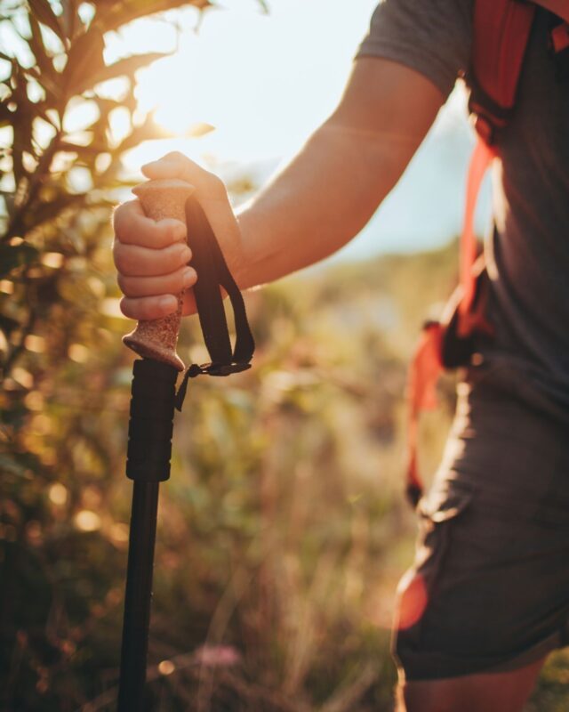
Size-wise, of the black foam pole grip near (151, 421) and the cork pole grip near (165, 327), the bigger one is the cork pole grip.
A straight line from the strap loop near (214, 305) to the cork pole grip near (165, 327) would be 2 inches long.
